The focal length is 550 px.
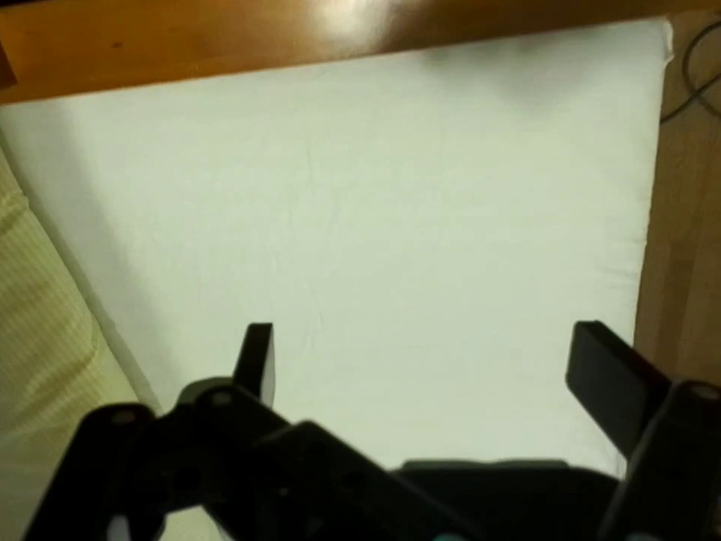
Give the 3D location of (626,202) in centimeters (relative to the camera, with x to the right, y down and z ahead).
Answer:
(24.7, -6.3, 53.5)

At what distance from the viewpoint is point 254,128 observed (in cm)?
52.1

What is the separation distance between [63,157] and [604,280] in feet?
1.88

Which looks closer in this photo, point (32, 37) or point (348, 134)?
point (32, 37)

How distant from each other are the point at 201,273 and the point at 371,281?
0.640 ft

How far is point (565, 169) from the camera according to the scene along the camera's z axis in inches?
20.46

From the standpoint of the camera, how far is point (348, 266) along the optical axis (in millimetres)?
594

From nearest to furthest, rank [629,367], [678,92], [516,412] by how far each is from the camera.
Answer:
[629,367] < [516,412] < [678,92]

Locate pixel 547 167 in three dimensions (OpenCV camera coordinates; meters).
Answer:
(0.170, -0.094, 0.520)

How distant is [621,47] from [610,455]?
0.47 metres

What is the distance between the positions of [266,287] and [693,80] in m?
1.13

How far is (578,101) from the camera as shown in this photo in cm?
49.1

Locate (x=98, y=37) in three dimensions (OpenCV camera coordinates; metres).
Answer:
(-0.190, -0.169, 0.388)

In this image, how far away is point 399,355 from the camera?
0.65 meters

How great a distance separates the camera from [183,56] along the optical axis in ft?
1.28

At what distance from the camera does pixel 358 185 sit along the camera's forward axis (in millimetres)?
542

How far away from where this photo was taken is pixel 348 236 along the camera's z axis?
1.883 feet

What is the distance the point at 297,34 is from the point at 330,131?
14.4 centimetres

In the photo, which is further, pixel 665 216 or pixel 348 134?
pixel 665 216

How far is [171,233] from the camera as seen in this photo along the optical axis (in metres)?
0.60

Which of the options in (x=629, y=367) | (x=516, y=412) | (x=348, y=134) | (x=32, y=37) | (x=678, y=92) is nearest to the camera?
(x=629, y=367)

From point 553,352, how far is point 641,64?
0.980 ft

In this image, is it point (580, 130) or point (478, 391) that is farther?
point (478, 391)
